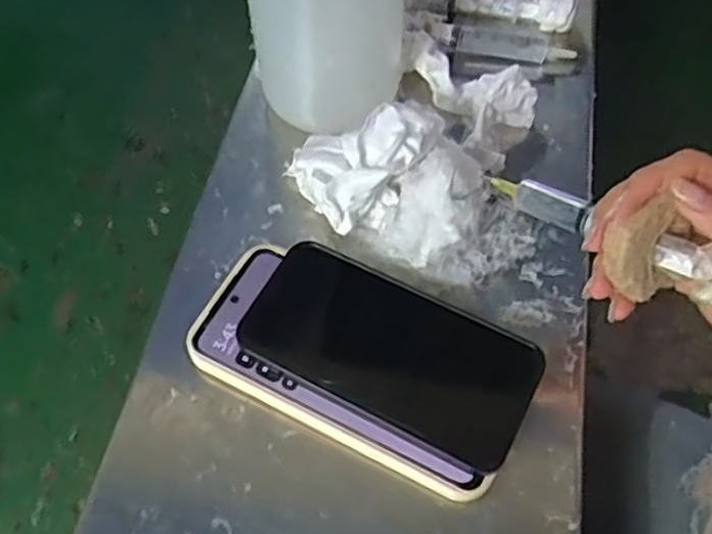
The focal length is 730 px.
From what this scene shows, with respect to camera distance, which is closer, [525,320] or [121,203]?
[525,320]

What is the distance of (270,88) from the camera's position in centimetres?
46.8

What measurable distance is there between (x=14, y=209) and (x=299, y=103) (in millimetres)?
203

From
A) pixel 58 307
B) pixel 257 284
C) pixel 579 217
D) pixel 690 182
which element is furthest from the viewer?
pixel 58 307

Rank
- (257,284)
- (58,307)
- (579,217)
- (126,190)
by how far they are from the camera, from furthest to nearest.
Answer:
(126,190), (58,307), (257,284), (579,217)

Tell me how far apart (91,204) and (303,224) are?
0.495 feet

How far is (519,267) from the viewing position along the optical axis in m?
0.43

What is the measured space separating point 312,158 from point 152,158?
0.15 meters

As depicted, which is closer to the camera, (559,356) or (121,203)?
(559,356)

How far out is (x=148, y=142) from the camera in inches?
20.44

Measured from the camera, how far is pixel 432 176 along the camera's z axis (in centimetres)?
39.3

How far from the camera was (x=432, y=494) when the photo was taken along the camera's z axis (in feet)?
1.16

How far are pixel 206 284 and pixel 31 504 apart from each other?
0.15 metres

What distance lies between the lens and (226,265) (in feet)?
1.41

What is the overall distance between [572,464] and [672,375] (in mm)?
857

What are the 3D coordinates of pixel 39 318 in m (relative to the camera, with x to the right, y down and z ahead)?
(-0.193, 0.031, 0.446)

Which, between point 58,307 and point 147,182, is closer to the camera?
point 58,307

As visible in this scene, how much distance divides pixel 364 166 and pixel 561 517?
0.20 m

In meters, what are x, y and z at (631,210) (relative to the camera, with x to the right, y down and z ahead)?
(0.120, -0.025, 0.320)

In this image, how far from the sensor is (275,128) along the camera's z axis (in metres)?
0.49

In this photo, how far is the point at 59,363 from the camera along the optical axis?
1.410 feet

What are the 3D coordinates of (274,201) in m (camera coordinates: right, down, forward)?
(-0.050, -0.040, 0.450)

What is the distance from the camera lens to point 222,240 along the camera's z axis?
1.441ft
